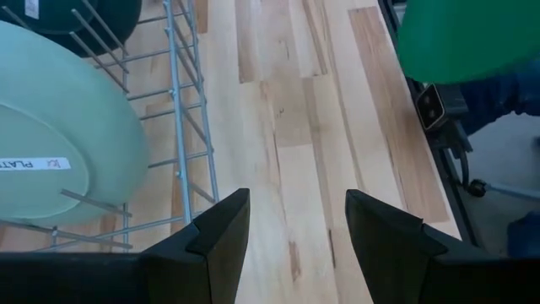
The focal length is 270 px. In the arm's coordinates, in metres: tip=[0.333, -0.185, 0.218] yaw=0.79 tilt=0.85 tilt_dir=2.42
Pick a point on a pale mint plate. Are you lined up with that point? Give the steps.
Pale mint plate: pixel (73, 146)
Where the gripper would land, going straight down: (297, 265)
Error right in the picture ≈ -0.162 m
Error up in the picture ≈ 0.067 m
Picture right, in the arm's axes = (cos(yaw), sin(yaw)) = (cos(0.79), sin(0.79)) = (0.704, 0.710)
Picture up, in the arm's axes = (-sin(yaw), cos(yaw)) = (-0.710, 0.704)
Move = error right * picture right + error up * picture up = -0.162 * (0.704, 0.710) + 0.067 * (-0.710, 0.704) = (-0.162, -0.068) m
New position = tip + move = (0.333, -0.185) + (-0.162, -0.068) = (0.171, -0.253) m
Distance to move = sqrt((-0.162)^2 + (-0.068)^2) = 0.176 m
Lined up (within 0.02 m)? 0.176 >= 0.02, so no
